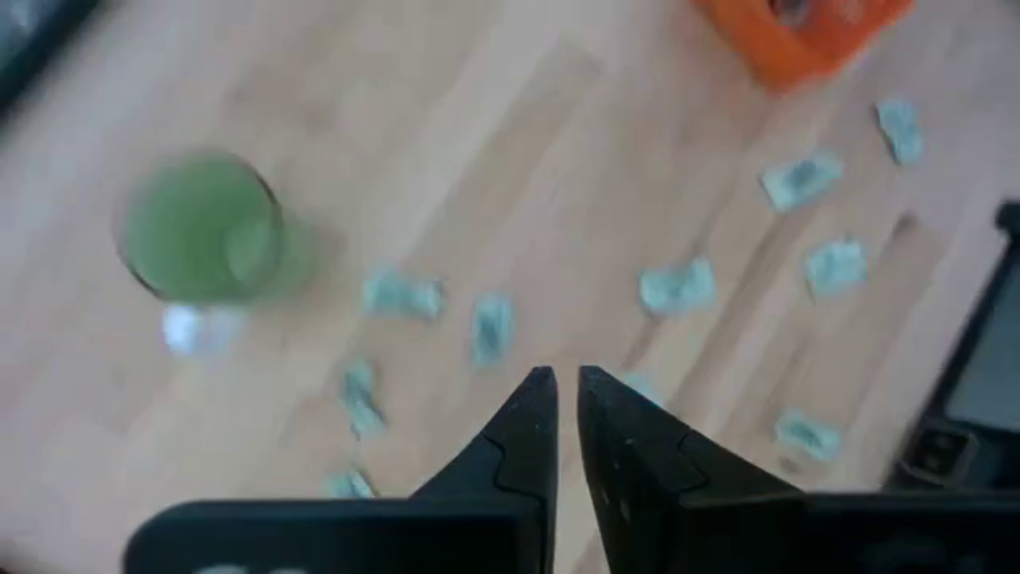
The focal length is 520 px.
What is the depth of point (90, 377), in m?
0.373
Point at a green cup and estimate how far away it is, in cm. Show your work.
Pixel: (207, 238)
Edge pixels: (121, 228), (287, 228)
Apparent size = 287 - 121 = 166 px
Actual size ≈ 8.9 cm
Depth = focal length · actual size / apparent size = 520 · 8.9 / 166 = 27.9 cm
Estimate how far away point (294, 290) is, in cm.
39.1
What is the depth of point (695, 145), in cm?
43.1
